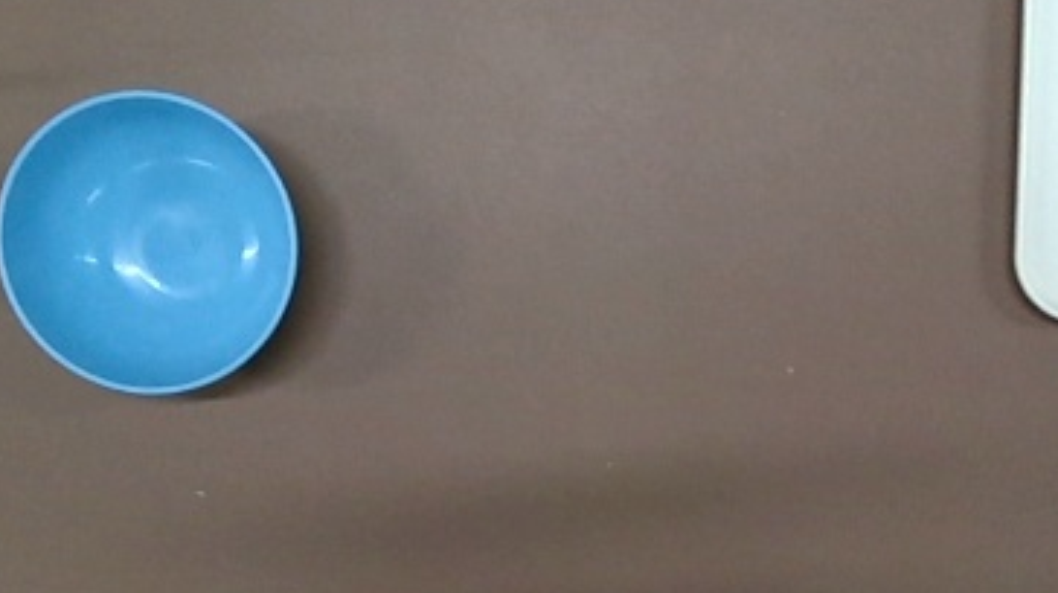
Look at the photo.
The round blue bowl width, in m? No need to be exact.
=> 0.13m
